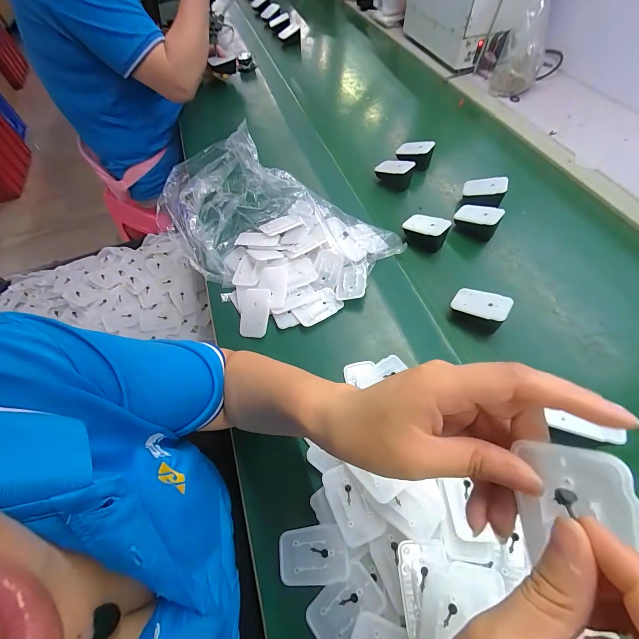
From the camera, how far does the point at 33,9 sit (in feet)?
1.811

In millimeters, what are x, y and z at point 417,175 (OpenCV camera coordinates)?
(199, -294, 639)

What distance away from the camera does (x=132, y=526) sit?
174 mm

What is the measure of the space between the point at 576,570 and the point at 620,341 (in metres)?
0.431

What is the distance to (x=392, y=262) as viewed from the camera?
0.504 meters

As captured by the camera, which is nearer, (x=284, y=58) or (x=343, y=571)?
(x=343, y=571)

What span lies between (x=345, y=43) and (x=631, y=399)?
1.388 m

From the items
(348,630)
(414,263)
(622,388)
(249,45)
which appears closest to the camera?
(348,630)

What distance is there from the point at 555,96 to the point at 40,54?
1081 millimetres

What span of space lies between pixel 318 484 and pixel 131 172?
2.847 ft

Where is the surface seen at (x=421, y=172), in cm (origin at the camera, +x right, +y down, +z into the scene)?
(20.6, -29.8, 63.7)

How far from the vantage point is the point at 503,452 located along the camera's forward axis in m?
0.154

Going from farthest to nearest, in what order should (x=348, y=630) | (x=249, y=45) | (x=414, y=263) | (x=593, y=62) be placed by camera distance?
1. (x=249, y=45)
2. (x=593, y=62)
3. (x=414, y=263)
4. (x=348, y=630)

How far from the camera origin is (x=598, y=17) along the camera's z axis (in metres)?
0.731

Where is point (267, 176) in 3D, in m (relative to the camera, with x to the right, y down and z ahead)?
(-0.078, -0.215, 0.474)

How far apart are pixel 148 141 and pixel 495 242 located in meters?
0.801

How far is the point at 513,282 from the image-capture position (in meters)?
0.484

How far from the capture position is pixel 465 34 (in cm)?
76.6

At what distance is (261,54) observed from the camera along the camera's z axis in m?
1.018

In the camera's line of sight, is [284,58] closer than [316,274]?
No

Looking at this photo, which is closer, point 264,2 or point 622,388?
point 622,388

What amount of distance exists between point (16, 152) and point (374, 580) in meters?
2.840

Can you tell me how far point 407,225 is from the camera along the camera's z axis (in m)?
0.510
